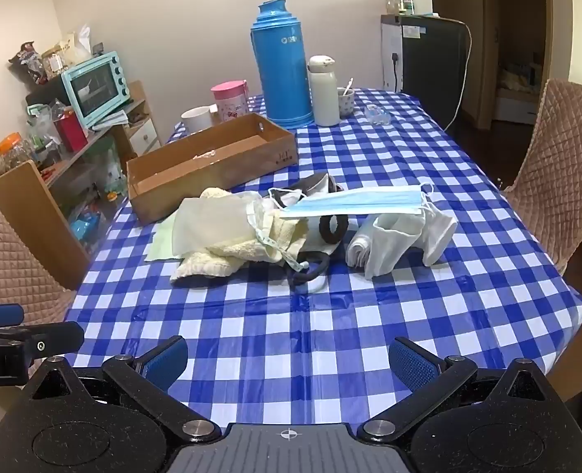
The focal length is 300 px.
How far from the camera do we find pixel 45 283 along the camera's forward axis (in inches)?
32.69

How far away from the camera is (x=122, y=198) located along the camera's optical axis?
1.28m

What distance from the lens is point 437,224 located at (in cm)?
35.4

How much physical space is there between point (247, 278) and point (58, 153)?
3.498 feet

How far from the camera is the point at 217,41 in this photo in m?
1.24

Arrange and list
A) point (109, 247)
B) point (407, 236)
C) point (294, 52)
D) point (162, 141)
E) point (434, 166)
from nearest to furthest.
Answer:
point (407, 236), point (109, 247), point (434, 166), point (294, 52), point (162, 141)

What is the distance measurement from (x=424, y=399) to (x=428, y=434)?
0.048ft

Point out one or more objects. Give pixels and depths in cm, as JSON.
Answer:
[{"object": "mask", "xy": [355, 202], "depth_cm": 38.3}]

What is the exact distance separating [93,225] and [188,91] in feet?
2.78

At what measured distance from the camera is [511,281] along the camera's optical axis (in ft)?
1.11

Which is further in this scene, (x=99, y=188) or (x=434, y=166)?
(x=99, y=188)

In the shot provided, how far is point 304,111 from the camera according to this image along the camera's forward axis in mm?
772

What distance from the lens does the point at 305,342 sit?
1.064 feet

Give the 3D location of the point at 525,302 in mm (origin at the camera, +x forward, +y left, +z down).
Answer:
(312, -308, 78)

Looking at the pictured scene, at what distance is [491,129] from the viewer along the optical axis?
2.44 meters

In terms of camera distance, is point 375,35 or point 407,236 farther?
point 375,35

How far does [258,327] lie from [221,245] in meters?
0.12

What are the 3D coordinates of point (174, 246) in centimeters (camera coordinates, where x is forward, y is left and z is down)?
(42.5, 16.9, 1.2)
